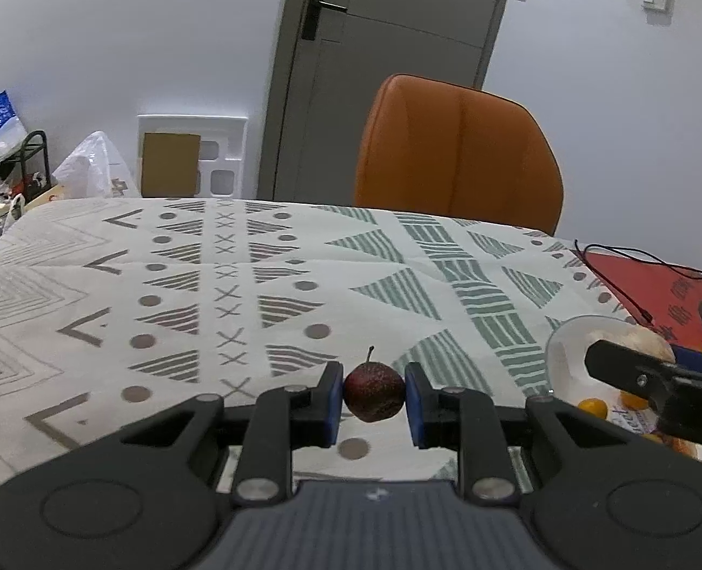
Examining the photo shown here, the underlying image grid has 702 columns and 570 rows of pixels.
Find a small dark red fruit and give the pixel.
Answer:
(373, 391)

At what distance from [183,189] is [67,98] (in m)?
0.659

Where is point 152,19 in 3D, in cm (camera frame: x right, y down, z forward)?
(-74.3, -95.5, 109.8)

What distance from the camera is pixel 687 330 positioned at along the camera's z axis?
397mm

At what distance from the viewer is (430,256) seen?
15.42 inches

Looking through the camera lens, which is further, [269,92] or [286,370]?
[269,92]

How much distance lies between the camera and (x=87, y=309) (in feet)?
0.814

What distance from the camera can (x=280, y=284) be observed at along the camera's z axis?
0.305 meters

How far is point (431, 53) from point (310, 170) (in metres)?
0.686

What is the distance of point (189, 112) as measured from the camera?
1347 mm

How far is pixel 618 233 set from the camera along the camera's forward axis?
0.872 meters

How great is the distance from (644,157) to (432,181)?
59.8 cm

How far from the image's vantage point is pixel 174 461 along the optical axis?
0.065 m

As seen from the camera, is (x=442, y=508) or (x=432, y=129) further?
(x=432, y=129)

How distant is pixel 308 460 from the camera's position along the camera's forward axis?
199 millimetres

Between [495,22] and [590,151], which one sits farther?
[495,22]

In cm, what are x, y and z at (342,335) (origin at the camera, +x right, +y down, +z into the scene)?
(-0.6, 3.5, 27.8)

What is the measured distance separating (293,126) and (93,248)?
4.246 ft

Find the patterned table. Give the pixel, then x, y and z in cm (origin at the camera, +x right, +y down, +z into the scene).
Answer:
(283, 262), at (-5.8, -1.9, 34.3)
